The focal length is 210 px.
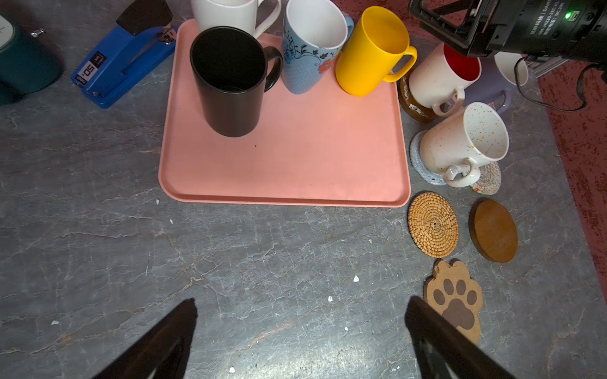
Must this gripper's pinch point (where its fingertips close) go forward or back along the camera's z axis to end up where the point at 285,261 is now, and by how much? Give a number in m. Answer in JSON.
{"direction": "forward", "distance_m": 0.204}

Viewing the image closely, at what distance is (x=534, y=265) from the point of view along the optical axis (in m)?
0.427

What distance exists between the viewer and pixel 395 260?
13.60 inches

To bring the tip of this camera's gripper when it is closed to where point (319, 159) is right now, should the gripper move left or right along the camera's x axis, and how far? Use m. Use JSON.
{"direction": "right", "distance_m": 0.030}

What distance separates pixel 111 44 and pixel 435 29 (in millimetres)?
376

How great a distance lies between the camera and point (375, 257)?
1.106 feet

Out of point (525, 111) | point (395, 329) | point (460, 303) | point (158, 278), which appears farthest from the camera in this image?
point (525, 111)

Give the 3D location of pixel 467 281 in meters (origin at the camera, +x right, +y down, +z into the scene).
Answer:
(0.284, 0.150, 0.367)

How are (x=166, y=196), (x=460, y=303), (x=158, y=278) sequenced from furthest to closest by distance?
(x=460, y=303) → (x=166, y=196) → (x=158, y=278)

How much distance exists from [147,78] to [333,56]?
26.1 cm

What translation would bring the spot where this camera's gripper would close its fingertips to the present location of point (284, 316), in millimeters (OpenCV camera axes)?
(-22, 108, 188)

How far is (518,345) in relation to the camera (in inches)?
14.70

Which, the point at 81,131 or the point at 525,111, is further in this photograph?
the point at 525,111

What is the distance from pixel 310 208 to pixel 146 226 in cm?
21.3

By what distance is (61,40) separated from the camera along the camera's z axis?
0.929 ft

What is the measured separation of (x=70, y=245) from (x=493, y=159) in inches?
21.73

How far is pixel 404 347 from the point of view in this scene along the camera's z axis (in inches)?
12.47

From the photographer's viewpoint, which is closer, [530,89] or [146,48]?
[146,48]

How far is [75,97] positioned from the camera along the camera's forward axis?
0.273 meters

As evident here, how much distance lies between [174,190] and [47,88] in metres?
0.193

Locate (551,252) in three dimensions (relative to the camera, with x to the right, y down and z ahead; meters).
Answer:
(0.527, 0.127, 0.450)

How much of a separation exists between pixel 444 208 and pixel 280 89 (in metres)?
0.352

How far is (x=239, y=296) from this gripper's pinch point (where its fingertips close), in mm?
210

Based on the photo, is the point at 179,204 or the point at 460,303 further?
the point at 460,303

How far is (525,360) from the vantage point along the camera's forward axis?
0.371 metres

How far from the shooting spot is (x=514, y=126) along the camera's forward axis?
0.513 metres

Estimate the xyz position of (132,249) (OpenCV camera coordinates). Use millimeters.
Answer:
(-200, 68, 253)
